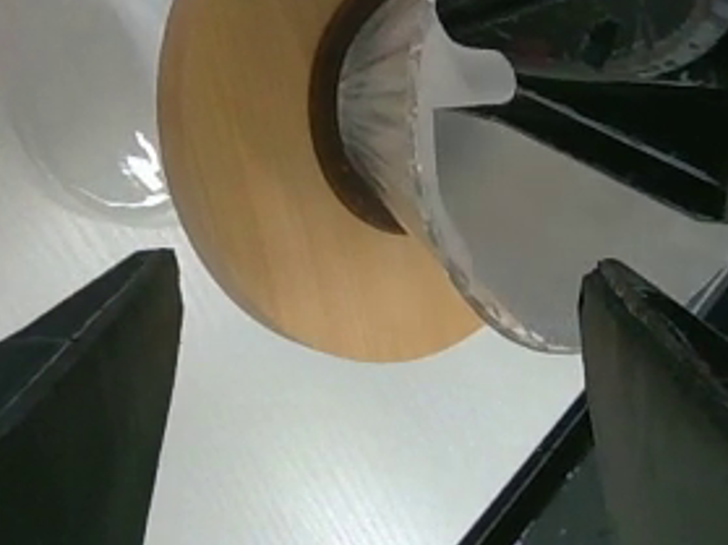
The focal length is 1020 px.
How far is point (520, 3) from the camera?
168 millimetres

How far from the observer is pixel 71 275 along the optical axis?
338 mm

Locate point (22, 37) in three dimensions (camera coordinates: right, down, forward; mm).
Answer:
(-108, -74, 314)

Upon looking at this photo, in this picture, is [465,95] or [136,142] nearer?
[465,95]

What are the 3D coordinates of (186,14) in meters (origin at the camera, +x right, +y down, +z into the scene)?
(-0.035, -0.051, 0.197)

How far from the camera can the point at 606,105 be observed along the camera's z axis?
177 millimetres

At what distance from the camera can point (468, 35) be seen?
0.567 ft

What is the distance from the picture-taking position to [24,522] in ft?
0.301

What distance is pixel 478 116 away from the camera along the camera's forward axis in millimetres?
182

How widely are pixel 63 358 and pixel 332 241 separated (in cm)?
12.3

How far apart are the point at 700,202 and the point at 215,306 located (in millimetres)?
226

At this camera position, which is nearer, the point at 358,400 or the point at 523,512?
the point at 358,400

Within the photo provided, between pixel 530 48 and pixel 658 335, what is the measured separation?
6.6 cm

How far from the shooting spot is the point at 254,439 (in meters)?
0.394

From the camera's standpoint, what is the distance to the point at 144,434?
5.24 inches

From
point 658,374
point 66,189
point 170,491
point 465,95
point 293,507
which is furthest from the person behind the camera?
point 293,507

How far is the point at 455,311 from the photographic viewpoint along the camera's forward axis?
0.817 feet

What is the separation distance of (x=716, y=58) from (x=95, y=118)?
24.3cm

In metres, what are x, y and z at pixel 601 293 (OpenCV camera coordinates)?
(0.031, 0.003, 0.136)

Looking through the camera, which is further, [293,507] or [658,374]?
[293,507]

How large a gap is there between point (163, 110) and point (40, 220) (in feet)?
0.460

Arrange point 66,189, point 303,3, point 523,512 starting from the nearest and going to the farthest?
point 303,3
point 66,189
point 523,512

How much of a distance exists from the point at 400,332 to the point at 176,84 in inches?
3.15
